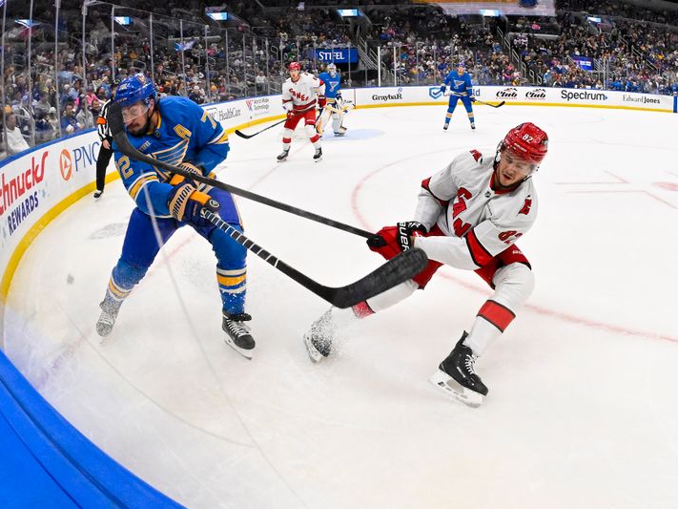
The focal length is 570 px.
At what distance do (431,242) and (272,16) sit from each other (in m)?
22.2

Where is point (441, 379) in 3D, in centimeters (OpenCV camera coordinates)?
(40, 49, 226)

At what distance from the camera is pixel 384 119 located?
42.6 ft

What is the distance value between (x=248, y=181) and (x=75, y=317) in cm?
386

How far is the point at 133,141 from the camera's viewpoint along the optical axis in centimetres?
245

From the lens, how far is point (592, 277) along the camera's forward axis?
352 centimetres

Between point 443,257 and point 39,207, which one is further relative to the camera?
point 39,207

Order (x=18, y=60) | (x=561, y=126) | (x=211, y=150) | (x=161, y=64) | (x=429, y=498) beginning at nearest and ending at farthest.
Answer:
(x=429, y=498) → (x=211, y=150) → (x=18, y=60) → (x=161, y=64) → (x=561, y=126)

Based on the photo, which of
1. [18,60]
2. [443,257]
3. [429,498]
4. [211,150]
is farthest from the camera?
[18,60]

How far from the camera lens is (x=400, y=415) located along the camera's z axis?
2121 mm

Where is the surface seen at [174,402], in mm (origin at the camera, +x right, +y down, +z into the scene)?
(-623, 562, 2186)

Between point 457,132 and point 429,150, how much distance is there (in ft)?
7.52

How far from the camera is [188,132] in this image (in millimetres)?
2537

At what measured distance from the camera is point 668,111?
1576 centimetres

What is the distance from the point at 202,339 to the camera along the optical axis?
107 inches

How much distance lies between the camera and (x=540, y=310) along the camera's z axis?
3.04 m

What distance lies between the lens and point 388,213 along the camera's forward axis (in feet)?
16.8

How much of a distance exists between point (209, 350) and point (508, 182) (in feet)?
4.88

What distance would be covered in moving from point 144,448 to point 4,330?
1.90 ft

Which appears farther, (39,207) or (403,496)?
(39,207)

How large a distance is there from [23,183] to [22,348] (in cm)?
267

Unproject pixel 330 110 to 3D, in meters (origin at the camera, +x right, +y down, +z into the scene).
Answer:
(-0.14, -2.39, 9.48)

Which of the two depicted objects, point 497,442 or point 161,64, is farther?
point 161,64
